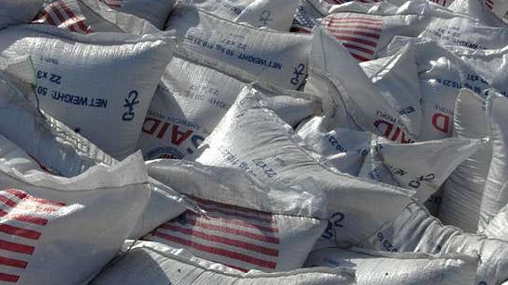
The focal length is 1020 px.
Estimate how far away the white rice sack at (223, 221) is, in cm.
188.9
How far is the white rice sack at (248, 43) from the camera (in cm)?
250.4
